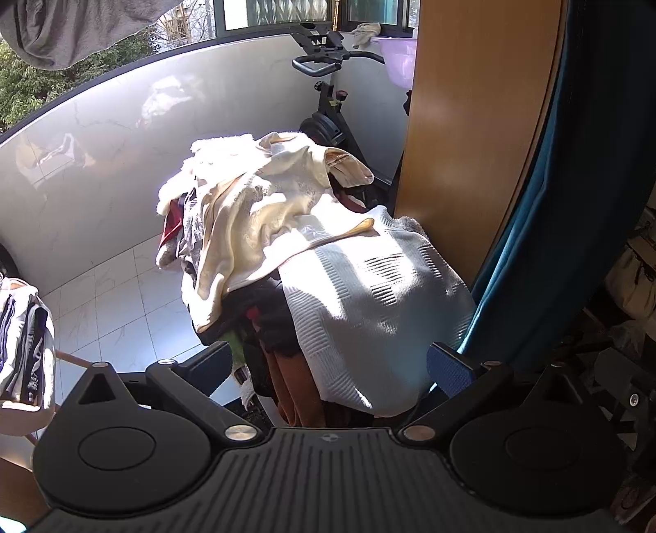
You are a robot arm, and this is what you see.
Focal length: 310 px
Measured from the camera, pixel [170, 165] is 128.1 cm away.
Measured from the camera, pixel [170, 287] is 122.3 cm away.
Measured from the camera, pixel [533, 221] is 22.6 cm away.
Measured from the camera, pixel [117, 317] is 110.4 cm away.
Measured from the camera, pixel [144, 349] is 101.8 cm away.
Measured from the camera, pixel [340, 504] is 4.1 cm away.
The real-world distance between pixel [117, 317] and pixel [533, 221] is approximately 145.4 cm.
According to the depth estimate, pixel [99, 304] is 114.3 cm from the camera.
